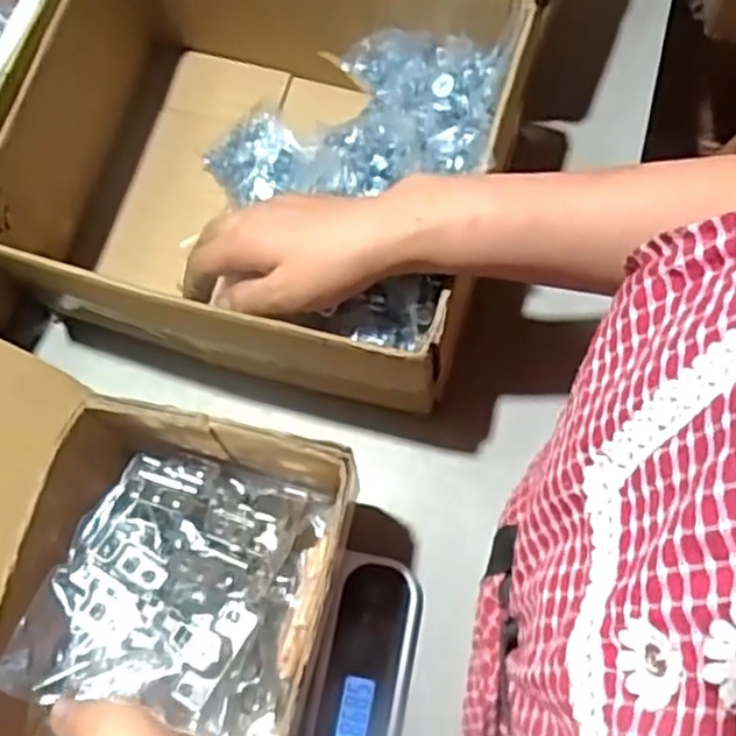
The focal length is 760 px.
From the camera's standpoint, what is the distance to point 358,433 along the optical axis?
0.545 m

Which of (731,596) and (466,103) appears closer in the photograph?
(731,596)

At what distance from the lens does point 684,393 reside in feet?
0.801

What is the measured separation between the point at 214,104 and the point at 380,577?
1.325 feet

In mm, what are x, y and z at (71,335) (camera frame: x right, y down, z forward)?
(-226, -21, 593)

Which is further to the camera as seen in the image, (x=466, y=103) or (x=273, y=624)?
(x=466, y=103)

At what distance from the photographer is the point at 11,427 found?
490mm

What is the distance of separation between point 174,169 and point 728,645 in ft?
1.807

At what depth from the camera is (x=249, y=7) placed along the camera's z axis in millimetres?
594

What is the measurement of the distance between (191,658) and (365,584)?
0.418ft

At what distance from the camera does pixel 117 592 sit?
430 millimetres

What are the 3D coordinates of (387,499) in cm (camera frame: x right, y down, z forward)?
(1.4, 9.5, 53.3)

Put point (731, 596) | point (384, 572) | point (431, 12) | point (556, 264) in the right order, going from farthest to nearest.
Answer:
point (431, 12) > point (384, 572) > point (556, 264) > point (731, 596)

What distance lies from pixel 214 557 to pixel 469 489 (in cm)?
19.0

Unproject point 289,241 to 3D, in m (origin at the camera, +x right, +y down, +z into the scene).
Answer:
(-0.043, -0.067, 0.436)

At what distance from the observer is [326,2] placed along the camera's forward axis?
0.571 m

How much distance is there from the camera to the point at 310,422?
553 mm

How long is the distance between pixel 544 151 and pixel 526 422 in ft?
0.741

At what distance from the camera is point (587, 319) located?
560 millimetres

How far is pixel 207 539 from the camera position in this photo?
44.0 cm

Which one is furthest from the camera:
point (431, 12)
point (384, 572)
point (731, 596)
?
point (431, 12)

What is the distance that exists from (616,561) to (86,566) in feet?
1.007
